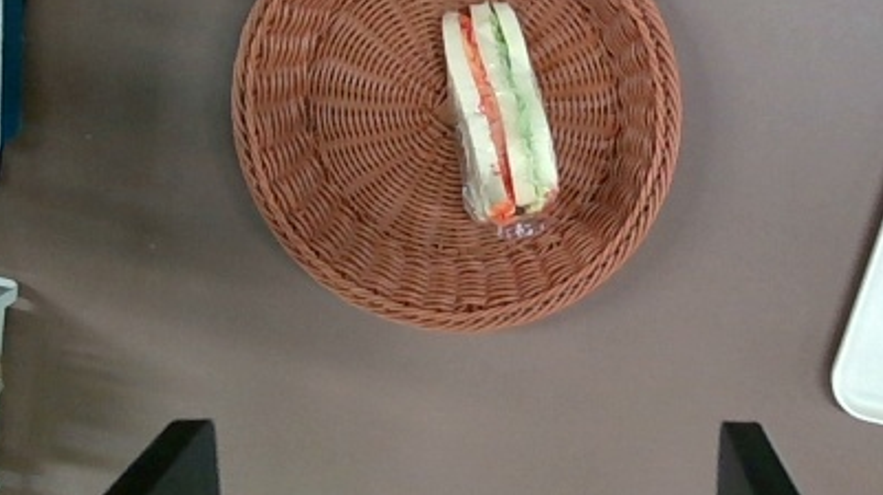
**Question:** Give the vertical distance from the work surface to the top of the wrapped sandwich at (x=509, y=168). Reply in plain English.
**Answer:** It reaches 4.4 inches.

